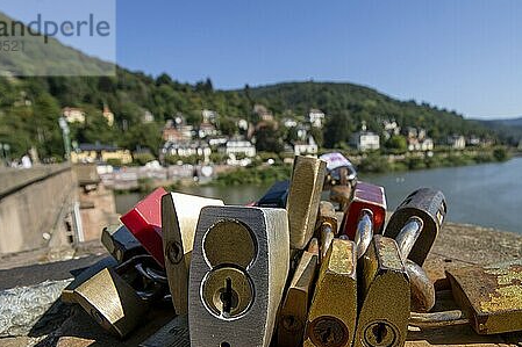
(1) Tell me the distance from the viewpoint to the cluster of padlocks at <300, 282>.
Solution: 16.8 centimetres
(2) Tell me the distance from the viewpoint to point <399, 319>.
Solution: 15.0 centimetres
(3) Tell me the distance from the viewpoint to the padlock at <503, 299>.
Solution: 19.4 centimetres
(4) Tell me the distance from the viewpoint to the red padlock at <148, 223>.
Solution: 21.0 centimetres
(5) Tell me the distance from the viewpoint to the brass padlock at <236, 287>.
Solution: 13.9 centimetres
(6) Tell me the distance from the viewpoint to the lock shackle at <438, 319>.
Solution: 18.6 centimetres
